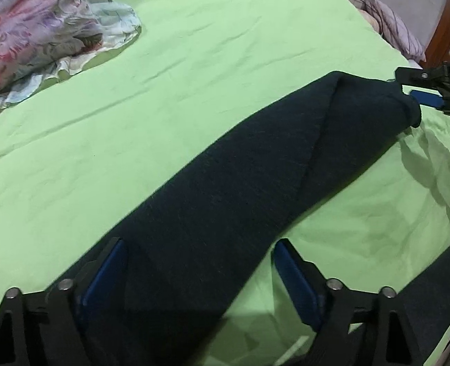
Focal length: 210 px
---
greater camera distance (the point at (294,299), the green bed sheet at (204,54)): green bed sheet at (204,54)
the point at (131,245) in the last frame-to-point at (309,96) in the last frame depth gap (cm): 4
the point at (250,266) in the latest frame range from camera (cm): 11
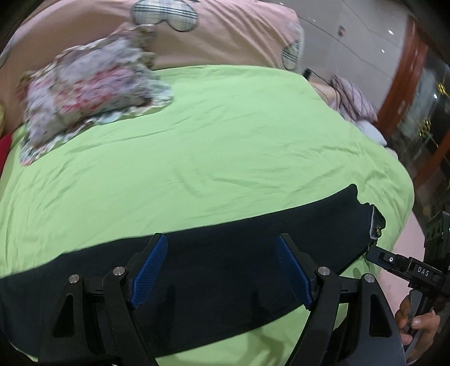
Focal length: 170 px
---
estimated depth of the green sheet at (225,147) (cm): 30
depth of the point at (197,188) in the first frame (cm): 11
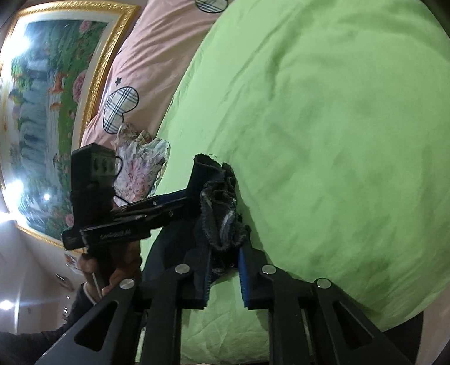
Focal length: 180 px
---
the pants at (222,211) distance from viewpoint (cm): 12
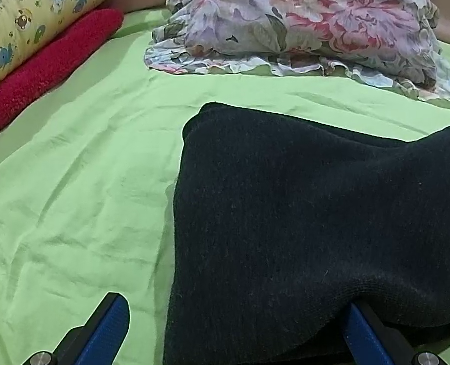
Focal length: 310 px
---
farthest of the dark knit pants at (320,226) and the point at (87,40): point at (87,40)
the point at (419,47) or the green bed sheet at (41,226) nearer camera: green bed sheet at (41,226)
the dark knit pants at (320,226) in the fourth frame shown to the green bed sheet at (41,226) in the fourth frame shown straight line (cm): 19
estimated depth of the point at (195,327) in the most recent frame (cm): 11
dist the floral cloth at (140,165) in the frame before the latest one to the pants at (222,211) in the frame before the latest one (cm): 58
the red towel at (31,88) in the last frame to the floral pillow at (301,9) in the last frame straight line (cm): 36
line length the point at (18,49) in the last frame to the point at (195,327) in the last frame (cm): 40
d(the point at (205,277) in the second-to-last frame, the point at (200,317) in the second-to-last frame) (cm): 11
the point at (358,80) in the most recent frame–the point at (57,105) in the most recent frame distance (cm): 38
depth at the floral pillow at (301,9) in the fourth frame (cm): 35
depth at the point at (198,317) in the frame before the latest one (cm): 14
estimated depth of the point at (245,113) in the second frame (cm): 37
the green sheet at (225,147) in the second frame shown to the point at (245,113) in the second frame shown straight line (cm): 13
